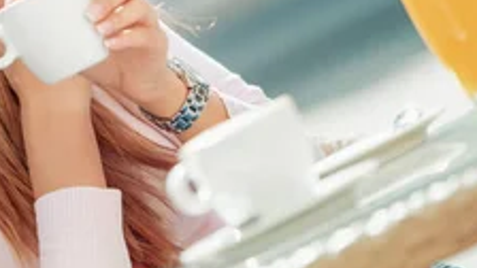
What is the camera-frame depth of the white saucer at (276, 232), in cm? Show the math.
Edge pixels: (182, 266), (368, 178)
Physical size across the view ~ 12.4 cm
Apparent size = sqrt((368 - 182)**2 + (266 - 178)**2) = 206 px
Focal length ~ 3150 px
Depth = focal length * physical size / apparent size = 3150 * 12.4 / 206 = 189.6 cm
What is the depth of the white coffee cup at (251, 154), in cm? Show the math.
Edge pixels: (172, 203), (310, 139)
Physical size across the view ~ 9.1 cm
Apparent size = sqrt((310 - 172)**2 + (203 - 139)**2) = 152 px
Depth = focal length * physical size / apparent size = 3150 * 9.1 / 152 = 188.6 cm
